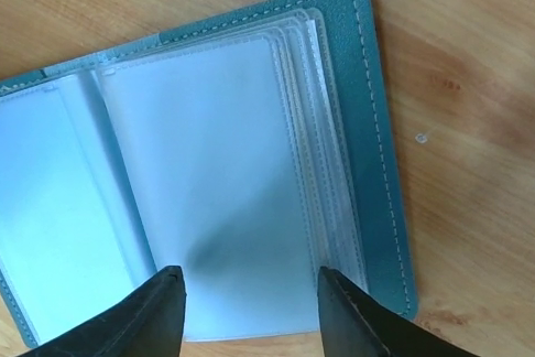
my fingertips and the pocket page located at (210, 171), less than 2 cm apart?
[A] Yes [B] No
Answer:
[B]
